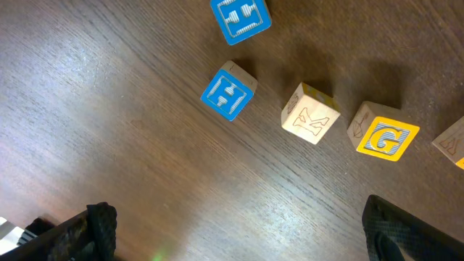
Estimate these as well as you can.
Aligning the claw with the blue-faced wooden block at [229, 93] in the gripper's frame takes 0.1 centimeters to the left and 2.2 centimeters up.
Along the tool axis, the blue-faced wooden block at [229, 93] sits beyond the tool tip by 9.3 centimeters.
